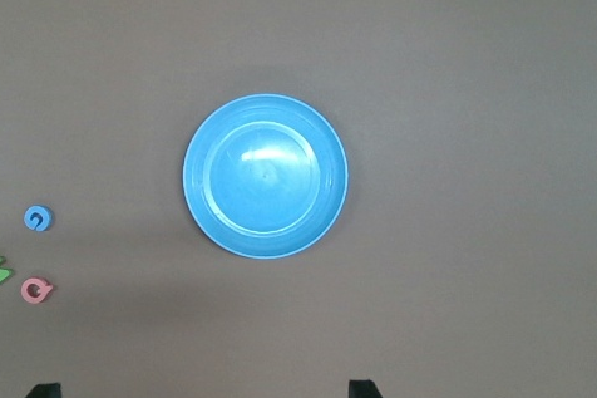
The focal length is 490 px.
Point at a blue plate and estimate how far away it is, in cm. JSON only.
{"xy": [266, 170], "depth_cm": 60.0}
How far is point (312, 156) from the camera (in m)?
0.60
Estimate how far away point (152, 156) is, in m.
0.60
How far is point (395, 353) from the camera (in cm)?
62.4
